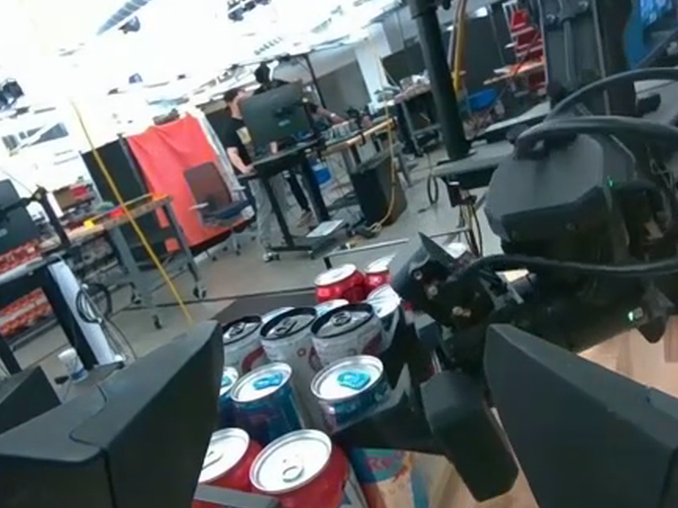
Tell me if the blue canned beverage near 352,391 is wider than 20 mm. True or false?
true
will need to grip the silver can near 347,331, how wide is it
around 54 mm
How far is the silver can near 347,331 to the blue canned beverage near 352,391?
around 59 mm
